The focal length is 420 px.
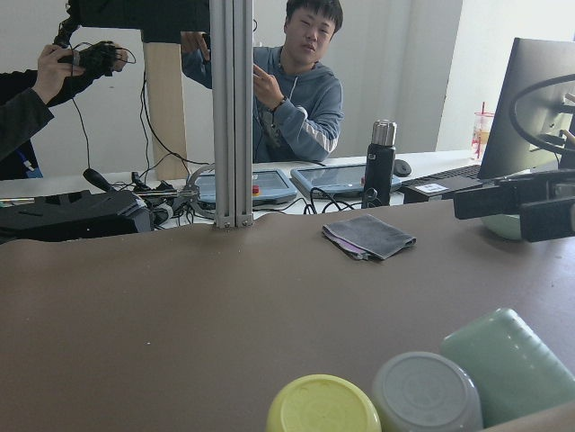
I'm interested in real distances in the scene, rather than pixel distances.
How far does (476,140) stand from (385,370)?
1.596 m

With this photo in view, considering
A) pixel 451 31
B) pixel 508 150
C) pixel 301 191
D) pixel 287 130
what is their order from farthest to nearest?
1. pixel 451 31
2. pixel 287 130
3. pixel 301 191
4. pixel 508 150

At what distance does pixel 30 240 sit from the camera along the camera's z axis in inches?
26.40

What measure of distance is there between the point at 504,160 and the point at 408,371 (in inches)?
36.93

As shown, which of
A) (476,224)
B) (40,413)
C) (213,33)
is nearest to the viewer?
(40,413)

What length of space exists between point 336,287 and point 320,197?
590mm

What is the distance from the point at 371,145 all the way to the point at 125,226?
0.619m

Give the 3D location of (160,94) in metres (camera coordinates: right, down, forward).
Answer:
(-0.366, -0.357, 1.200)

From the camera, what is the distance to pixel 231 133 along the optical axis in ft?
2.263

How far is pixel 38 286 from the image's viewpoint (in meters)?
0.575

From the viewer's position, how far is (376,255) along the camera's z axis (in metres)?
0.684

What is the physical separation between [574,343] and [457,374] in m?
0.382

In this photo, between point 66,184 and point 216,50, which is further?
point 66,184

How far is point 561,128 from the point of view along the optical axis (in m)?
1.117

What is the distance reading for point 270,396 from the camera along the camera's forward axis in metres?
0.421

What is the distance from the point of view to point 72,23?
3.658 feet

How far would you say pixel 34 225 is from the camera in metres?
0.701

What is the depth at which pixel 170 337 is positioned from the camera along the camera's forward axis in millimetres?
493

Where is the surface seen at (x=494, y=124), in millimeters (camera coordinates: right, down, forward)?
(473, -215, 956)

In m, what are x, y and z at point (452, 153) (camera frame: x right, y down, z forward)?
(0.675, -0.267, 1.717)

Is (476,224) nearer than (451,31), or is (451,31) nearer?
(476,224)

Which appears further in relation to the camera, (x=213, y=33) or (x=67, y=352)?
(x=213, y=33)

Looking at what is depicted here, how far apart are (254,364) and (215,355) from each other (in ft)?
0.153
